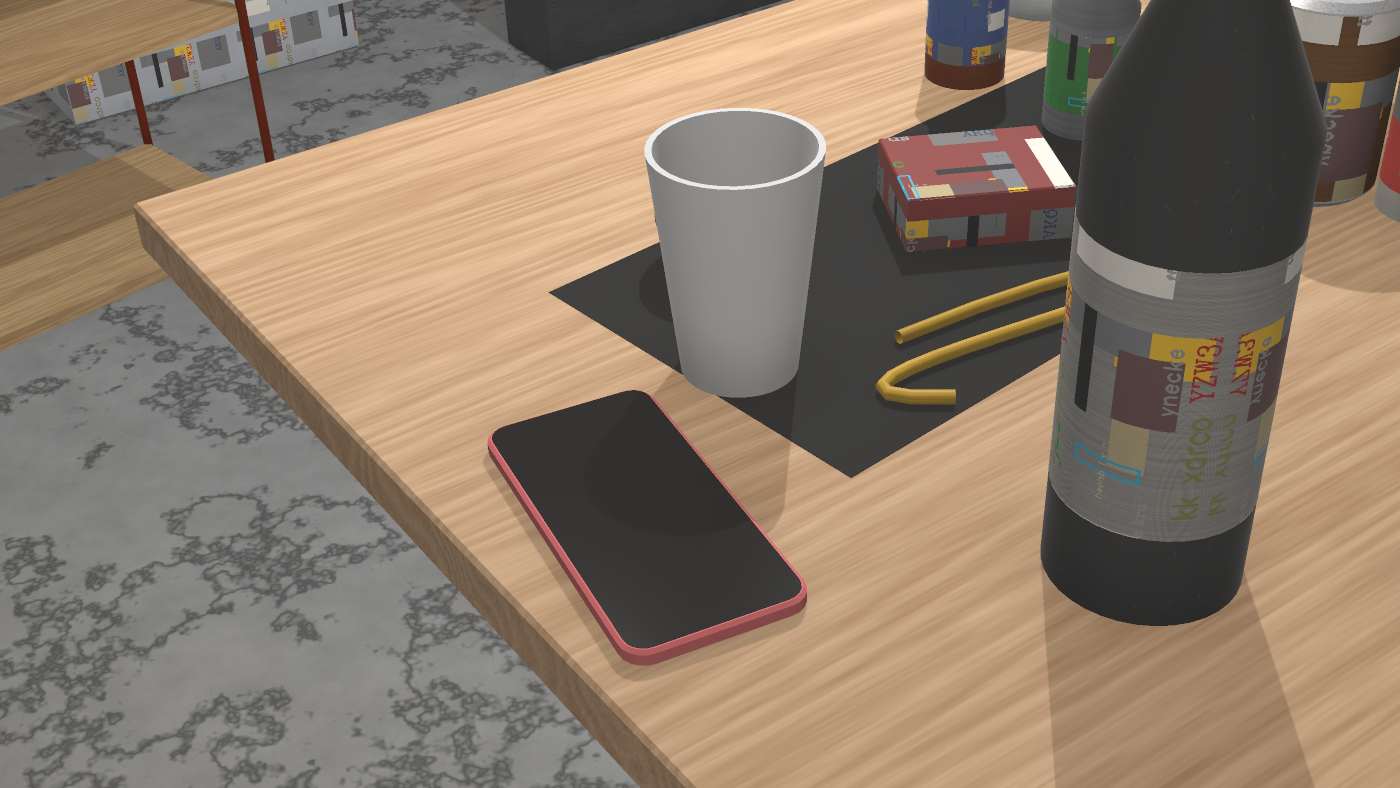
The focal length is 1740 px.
**Is the box at (974, 188) nearer the camera than the phone at (645, 527), or is it the reverse?
[A] the phone
[B] the box**
[A]

**distance camera the cup at (737, 241)
[A] 16.6 inches
[B] 28.1 inches**
[B]

**Distance, the box at (974, 188) to the phone at (645, 527)?
[A] 11.1 inches
[B] 23.6 inches**
[A]

**Give me the range from the camera to pixel (1071, 210).
[A] 7.4 inches
[B] 15.9 inches
[C] 34.1 inches
[D] 3.4 inches**
[C]

**Along the viewing direction, how far away is pixel (748, 627)?
[A] 13.5 inches
[B] 46.8 inches
[C] 25.2 inches
[D] 7.3 inches**
[C]

**what is distance of pixel (1184, 619) to the camera
[A] 47.7 inches
[B] 90.6 inches
[C] 13.2 inches
[D] 25.1 inches**
[D]

